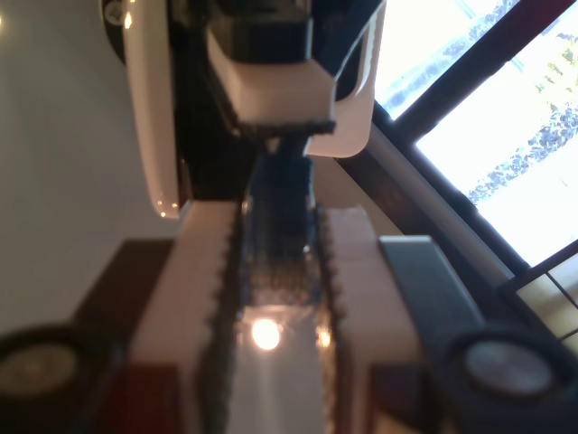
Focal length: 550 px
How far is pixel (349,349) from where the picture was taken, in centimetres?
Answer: about 7.7 centimetres
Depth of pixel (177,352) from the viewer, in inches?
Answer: about 3.1 inches
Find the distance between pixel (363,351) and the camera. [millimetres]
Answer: about 78 millimetres
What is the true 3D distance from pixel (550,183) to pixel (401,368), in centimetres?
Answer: about 250.0 centimetres
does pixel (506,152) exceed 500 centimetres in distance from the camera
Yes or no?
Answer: no
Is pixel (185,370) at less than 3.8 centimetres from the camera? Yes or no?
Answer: no
